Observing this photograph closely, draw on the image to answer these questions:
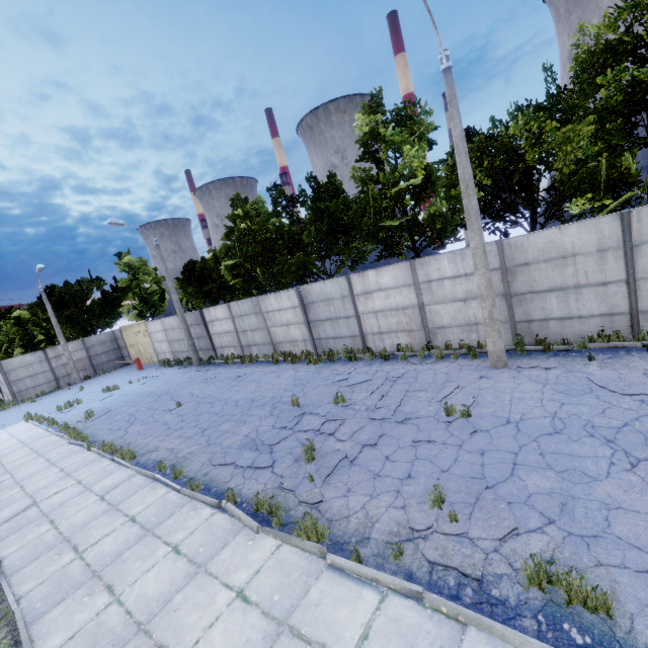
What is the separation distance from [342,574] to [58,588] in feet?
17.5

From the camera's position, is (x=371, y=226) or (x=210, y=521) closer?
(x=210, y=521)

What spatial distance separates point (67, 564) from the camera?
641 cm

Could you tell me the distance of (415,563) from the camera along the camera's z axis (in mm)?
4574

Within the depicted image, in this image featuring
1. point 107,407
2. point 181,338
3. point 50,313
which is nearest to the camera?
point 107,407

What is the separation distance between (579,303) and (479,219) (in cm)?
411

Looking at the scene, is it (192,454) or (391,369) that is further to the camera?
(391,369)

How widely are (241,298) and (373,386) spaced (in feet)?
56.0

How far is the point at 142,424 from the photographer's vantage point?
13500mm

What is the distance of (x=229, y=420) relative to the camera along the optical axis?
11484 mm

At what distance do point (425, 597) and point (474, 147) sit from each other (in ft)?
50.3

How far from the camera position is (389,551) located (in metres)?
4.87

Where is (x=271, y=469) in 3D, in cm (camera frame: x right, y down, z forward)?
(-126, 350, 781)

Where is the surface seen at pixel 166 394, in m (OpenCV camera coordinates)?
(-8.42, 3.76, 17.33)

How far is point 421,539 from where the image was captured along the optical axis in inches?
194

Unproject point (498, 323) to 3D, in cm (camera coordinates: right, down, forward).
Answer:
(523, -2, 971)

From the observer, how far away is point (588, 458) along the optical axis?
5625 millimetres

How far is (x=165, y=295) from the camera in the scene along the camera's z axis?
3684cm

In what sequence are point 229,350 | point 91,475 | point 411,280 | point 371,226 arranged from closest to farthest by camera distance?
point 91,475 < point 411,280 < point 371,226 < point 229,350

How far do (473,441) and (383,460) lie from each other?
1.94 meters

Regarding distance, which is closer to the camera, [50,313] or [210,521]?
[210,521]

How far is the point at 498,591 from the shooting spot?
395 cm

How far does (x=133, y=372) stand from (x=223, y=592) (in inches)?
1059
